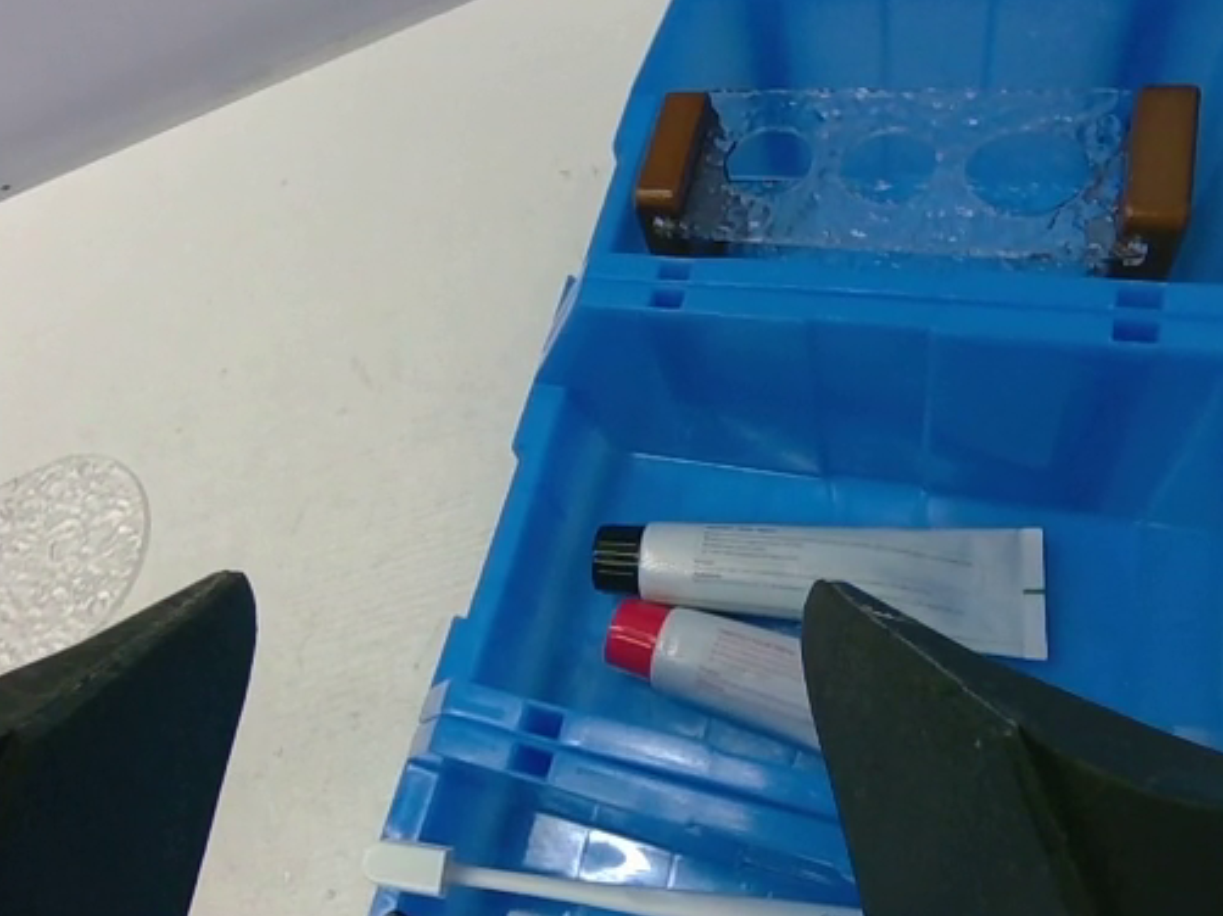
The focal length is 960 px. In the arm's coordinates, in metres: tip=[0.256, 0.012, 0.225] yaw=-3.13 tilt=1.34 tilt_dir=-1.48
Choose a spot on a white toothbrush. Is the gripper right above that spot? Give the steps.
White toothbrush: at (398, 866)
Where the gripper would land: (679, 744)
Gap right in the picture ≈ -0.098 m
Gap up in the picture ≈ -0.025 m
Picture right, in the arm's axes = (cos(yaw), sin(yaw)) = (cos(-3.13), sin(-3.13)) = (-1.000, -0.012)
Picture up, in the arm's axes = (-sin(yaw), cos(yaw)) = (0.012, -1.000)
Move = gap right × picture right + gap up × picture up = -0.098 × (-1.000, -0.012) + (-0.025) × (0.012, -1.000) = (0.098, 0.026) m
Target = tip + move = (0.256, 0.012) + (0.098, 0.026) = (0.354, 0.038) m
Length of the move = √(0.098² + 0.026²) = 0.101 m
Lined up (within 0.02 m)? 0.101 ≥ 0.02, so no
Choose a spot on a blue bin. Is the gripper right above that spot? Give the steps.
Blue bin: at (1109, 415)
Where the gripper would land: (679, 744)
Gap right in the picture ≈ 0.131 m
Gap up in the picture ≈ 0.097 m
Picture right, in the arm's axes = (cos(yaw), sin(yaw)) = (cos(-3.13), sin(-3.13)) = (-1.000, -0.012)
Picture up, in the arm's axes = (-sin(yaw), cos(yaw)) = (0.012, -1.000)
Move = gap right × picture right + gap up × picture up = 0.131 × (-1.000, -0.012) + 0.097 × (0.012, -1.000) = (-0.130, -0.099) m
Target = tip + move = (0.256, 0.012) + (-0.130, -0.099) = (0.126, -0.087) m
Length of the move = √((-0.130)² + (-0.099)²) = 0.163 m
Lined up (within 0.02 m)? 0.163 ≥ 0.02, so no
